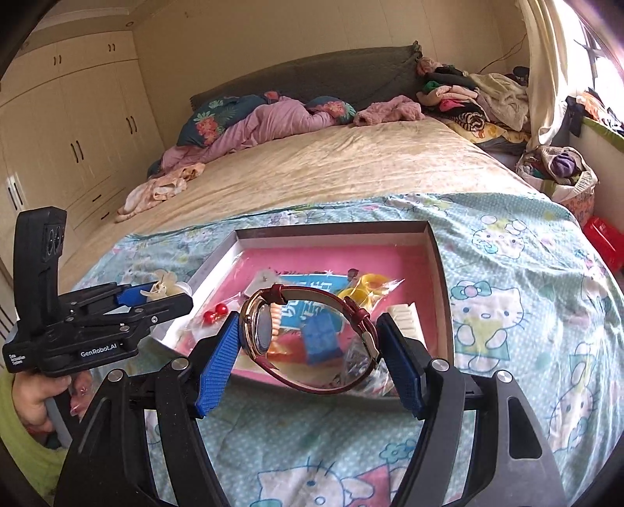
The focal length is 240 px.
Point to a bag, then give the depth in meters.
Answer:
(367, 287), 0.245 meters

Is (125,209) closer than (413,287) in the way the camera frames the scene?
No

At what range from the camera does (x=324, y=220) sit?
0.413 metres

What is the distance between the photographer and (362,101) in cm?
158.4

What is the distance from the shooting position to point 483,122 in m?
1.012

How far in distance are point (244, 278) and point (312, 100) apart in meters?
1.472

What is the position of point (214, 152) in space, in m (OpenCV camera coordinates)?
(-0.609, -0.662, 1.344)

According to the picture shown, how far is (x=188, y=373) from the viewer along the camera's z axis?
0.070m

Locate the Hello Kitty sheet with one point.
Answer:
[527,312]

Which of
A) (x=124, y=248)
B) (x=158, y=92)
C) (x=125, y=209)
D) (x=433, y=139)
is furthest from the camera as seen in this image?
(x=158, y=92)

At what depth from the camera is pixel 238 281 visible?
0.333m

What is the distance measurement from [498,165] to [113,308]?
0.857m

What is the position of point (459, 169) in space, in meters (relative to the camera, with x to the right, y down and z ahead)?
(0.393, -0.229, 0.513)

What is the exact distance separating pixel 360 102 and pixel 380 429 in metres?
2.013

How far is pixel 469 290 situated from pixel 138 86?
3344 millimetres

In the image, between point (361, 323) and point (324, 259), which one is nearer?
point (361, 323)

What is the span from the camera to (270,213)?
0.486 m

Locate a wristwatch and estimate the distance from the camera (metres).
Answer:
[312,339], 0.199 metres

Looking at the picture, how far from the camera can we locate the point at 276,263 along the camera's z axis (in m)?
0.347

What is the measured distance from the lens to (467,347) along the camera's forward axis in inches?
6.89
